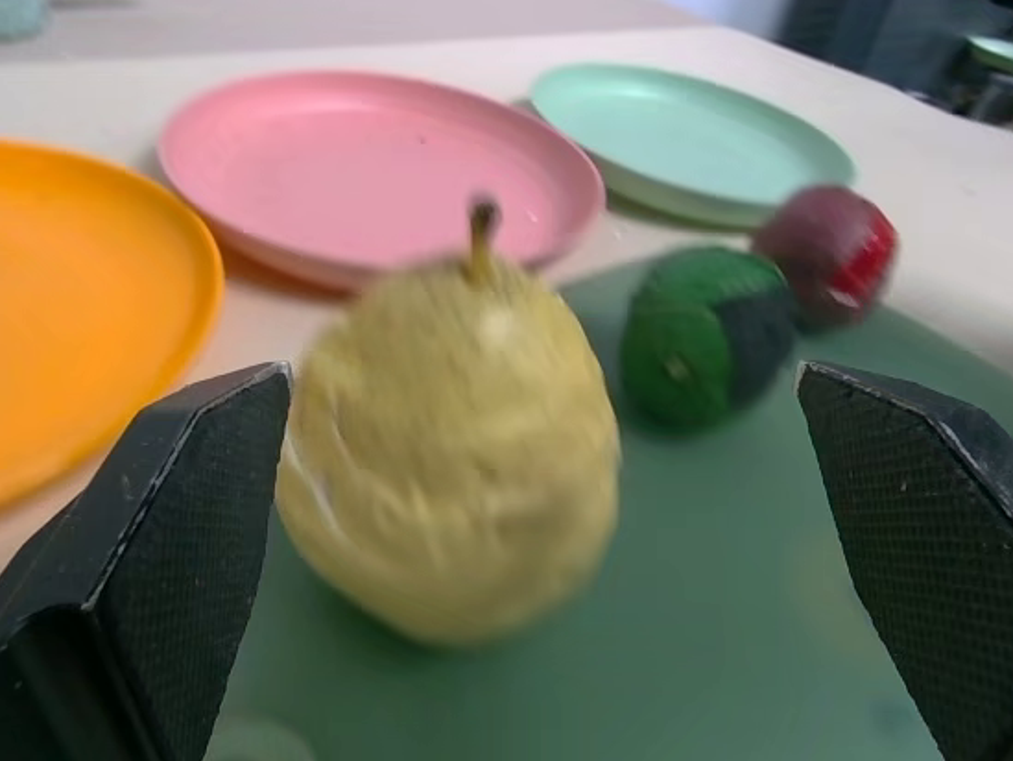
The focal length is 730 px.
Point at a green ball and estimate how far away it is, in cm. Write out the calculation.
Position in the image: (707, 340)
Edges: (683, 430), (732, 251)
Apparent span = √((732 - 683)² + (430 - 251)²) = 186 px
Physical span ≈ 5.9 cm
Depth = focal length × physical span / apparent span = 730 × 5.9 / 186 = 23.2 cm
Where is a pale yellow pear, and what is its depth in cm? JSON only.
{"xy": [449, 488], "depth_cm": 13.0}
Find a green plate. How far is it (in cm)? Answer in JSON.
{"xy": [687, 146], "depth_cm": 45.7}
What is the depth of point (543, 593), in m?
0.146
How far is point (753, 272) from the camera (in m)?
0.226
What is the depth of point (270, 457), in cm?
9.3
